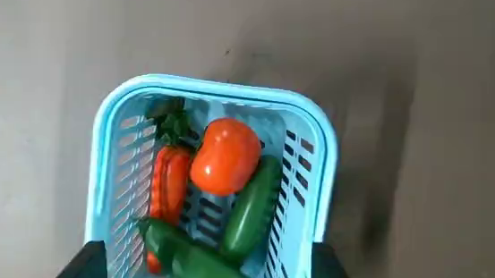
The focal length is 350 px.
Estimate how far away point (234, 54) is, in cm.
42.1
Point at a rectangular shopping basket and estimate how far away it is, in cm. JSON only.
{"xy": [210, 87], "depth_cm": 27.5}
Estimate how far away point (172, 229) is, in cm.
39.3
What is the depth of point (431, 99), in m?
0.427
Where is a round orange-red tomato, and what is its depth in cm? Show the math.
Position in the image: (225, 157)
Opposite edges: (211, 193), (243, 122)
Apparent span = √((243 - 211)² + (193 - 122)²) = 78 px
Real span ≈ 8.3 cm
Depth = focal length × real span / apparent span = 350 × 8.3 / 78 = 37.2 cm
